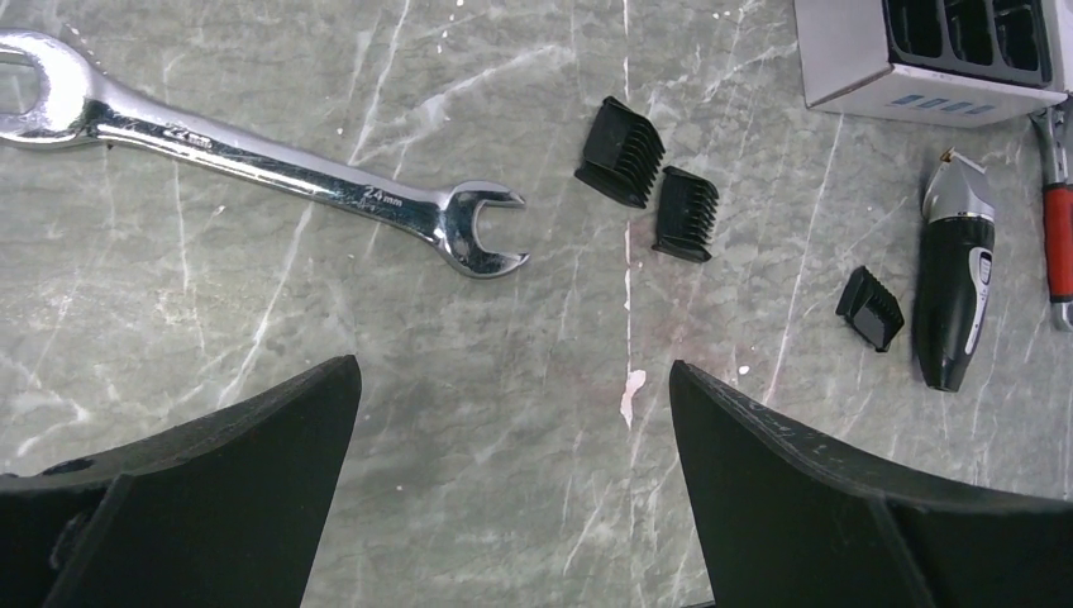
**Question:** If the clipper at (x=955, y=285) were slid straight toward the silver wrench at (x=291, y=171), would it move left or right across the image? Answer in JSON.
**Answer:** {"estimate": "left"}

**Question:** Viewed in portrait after a clockwise quarter-turn, does the clipper at (x=955, y=285) lie toward the top or bottom? Answer in JSON.
**Answer:** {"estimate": "bottom"}

**Question:** Compared with panning right, does panning the camera left carry less or more chance of the silver wrench at (x=291, y=171) blocking the middle of the view? Answer in JSON.
**Answer:** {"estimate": "more"}

**Question:** Zoomed in at the top of this image and scrolling down, which of the silver wrench at (x=291, y=171) or the clipper at (x=955, y=285) comes into view first? Answer in JSON.
**Answer:** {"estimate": "the silver wrench"}

**Question:** Suppose the silver wrench at (x=291, y=171) and the clipper at (x=955, y=285) were aligned directly in front of the lens, one behind the other. Which would be hidden, the clipper at (x=955, y=285) or the silver wrench at (x=291, y=171)? Answer in JSON.
**Answer:** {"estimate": "the clipper"}

